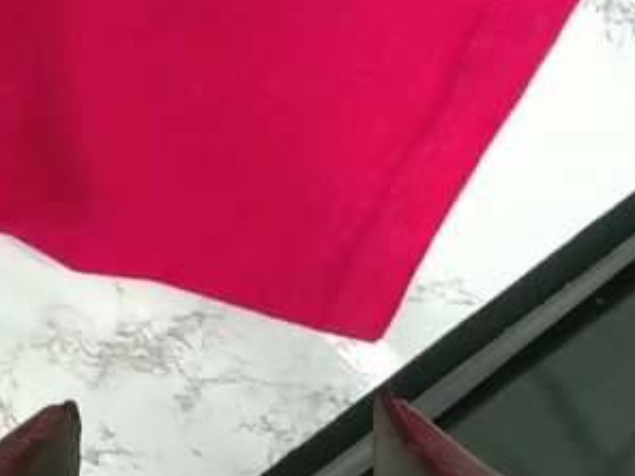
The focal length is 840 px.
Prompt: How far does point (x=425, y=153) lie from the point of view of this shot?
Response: 0.243 meters

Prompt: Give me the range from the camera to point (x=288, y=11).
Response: 0.207 meters

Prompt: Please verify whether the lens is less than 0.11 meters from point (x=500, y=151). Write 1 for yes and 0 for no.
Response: 0

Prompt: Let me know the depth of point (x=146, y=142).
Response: 0.212 meters

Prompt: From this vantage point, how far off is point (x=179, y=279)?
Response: 0.237 meters

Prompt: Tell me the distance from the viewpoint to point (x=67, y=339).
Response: 0.238 meters

